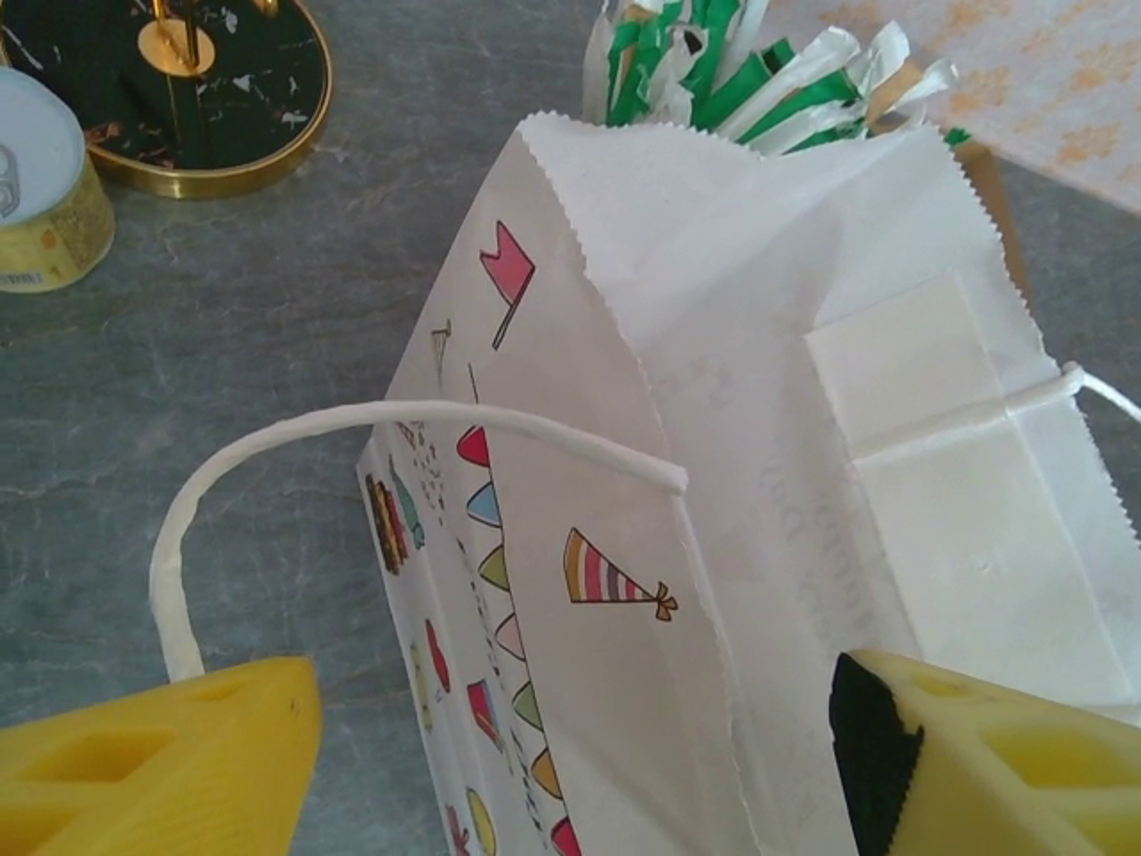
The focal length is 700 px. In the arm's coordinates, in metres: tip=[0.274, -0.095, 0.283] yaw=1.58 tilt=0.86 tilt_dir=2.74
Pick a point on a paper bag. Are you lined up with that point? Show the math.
Paper bag: pixel (603, 610)
Spot straight below the gripper: (339, 669)
Error right in the picture ≈ 0.022 m
Error up in the picture ≈ 0.013 m
Picture right, in the arm's axes = (cos(yaw), sin(yaw)) = (cos(1.58), sin(1.58)) = (-0.009, 1.000)
Picture up, in the arm's axes = (-sin(yaw), cos(yaw)) = (-1.000, -0.009)
Move = error right × picture right + error up × picture up = 0.022 × (-0.009, 1.000) + 0.013 × (-1.000, -0.009) = (-0.013, 0.022) m
Target = tip + move = (0.274, -0.095) + (-0.013, 0.022) = (0.261, -0.073) m
Distance to move = √((-0.013)² + 0.022²) = 0.026 m
Lined up (within 0.02 m)? 0.026 ≥ 0.02, so no
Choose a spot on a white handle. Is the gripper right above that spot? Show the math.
White handle: pixel (608, 450)
Spot straight below the gripper: (339, 669)
Error right in the picture ≈ 0.011 m
Error up in the picture ≈ 0.037 m
Picture right, in the arm's axes = (cos(yaw), sin(yaw)) = (cos(1.58), sin(1.58)) = (-0.009, 1.000)
Picture up, in the arm's axes = (-sin(yaw), cos(yaw)) = (-1.000, -0.009)
Move = error right × picture right + error up × picture up = 0.011 × (-0.009, 1.000) + 0.037 × (-1.000, -0.009) = (-0.037, 0.011) m
Target = tip + move = (0.274, -0.095) + (-0.037, 0.011) = (0.237, -0.084) m
Distance to move = √((-0.037)² + 0.011²) = 0.039 m
Lined up (within 0.02 m)? 0.039 ≥ 0.02, so no
